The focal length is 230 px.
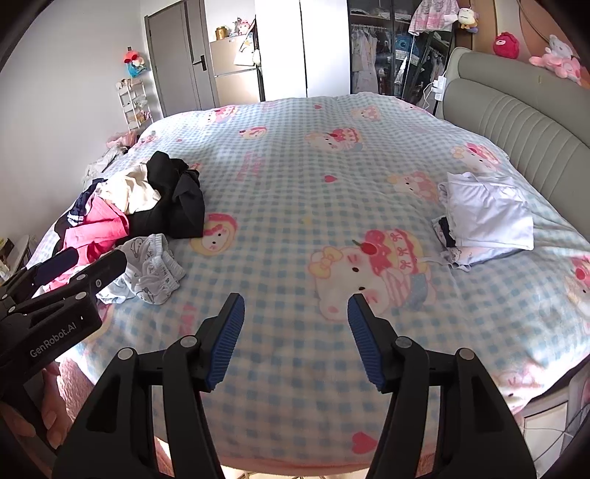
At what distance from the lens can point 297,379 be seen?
255mm

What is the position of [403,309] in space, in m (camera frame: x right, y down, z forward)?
(0.170, 0.106, 0.309)

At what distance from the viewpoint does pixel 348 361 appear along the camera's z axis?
264mm

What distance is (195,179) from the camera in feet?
1.719

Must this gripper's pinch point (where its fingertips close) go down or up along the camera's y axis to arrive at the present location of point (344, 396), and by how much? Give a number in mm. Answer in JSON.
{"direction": "down", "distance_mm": 161}

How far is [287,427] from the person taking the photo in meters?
0.214

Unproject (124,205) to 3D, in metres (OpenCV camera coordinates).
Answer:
(-0.391, -0.081, 0.418)

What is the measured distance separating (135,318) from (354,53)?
223.1 centimetres

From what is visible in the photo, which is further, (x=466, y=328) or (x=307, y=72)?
(x=307, y=72)

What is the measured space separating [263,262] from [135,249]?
264mm

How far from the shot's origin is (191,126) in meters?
1.020

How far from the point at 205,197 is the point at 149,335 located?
391 mm

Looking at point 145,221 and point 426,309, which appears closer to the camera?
point 426,309

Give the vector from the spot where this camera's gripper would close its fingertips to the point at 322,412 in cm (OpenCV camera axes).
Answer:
(3.6, 17.9, 9.3)

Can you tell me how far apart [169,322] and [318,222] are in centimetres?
34.5

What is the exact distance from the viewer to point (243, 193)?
57.4 centimetres

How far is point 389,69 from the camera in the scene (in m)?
1.475

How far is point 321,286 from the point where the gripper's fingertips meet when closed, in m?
0.236

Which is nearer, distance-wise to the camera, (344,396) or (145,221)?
(344,396)

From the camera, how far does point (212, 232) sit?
0.472m

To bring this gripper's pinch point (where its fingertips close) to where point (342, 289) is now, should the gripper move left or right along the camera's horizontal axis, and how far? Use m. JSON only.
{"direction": "right", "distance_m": 0.079}

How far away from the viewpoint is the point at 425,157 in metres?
0.619

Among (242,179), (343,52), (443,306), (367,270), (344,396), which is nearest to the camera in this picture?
(344,396)

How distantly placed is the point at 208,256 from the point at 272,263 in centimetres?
13.0

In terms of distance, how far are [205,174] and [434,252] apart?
67.1 centimetres

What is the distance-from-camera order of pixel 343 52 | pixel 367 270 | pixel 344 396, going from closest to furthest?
pixel 344 396 → pixel 367 270 → pixel 343 52

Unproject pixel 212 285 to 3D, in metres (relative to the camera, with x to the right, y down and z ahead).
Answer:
(-0.139, 0.079, 0.372)
